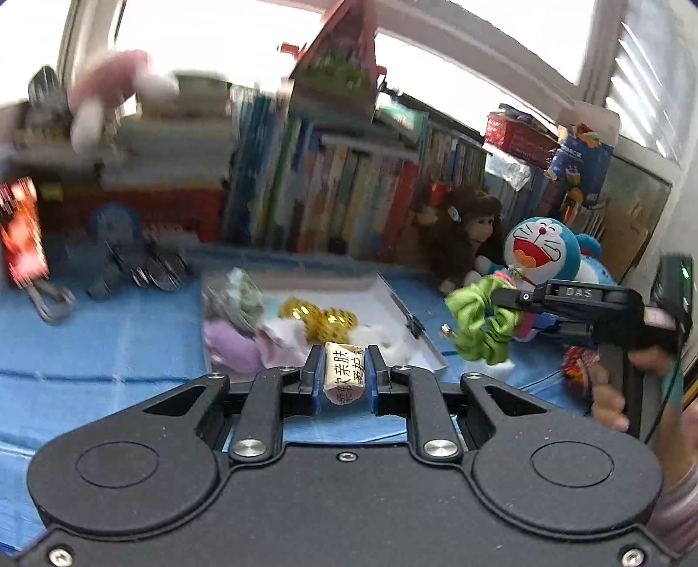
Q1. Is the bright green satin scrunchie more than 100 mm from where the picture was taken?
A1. yep

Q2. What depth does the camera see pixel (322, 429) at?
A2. 329 mm

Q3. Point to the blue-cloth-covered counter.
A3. (109, 331)

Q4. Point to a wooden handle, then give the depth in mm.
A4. no wooden handle in this image

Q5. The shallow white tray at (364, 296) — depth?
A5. 571 mm

